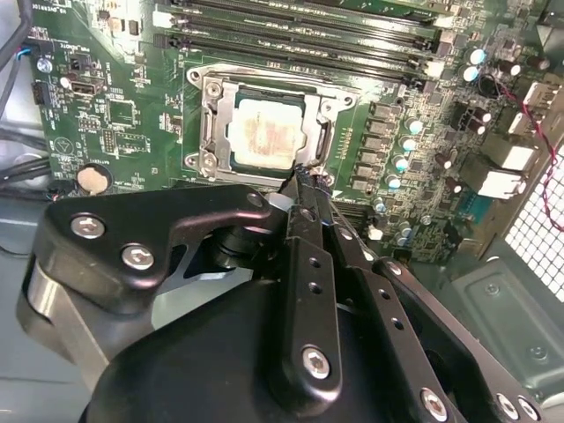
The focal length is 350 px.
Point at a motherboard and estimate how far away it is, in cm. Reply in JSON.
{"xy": [159, 94], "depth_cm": 21.3}
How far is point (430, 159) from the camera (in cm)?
23.8
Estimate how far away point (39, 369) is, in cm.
16.0
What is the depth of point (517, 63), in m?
0.199
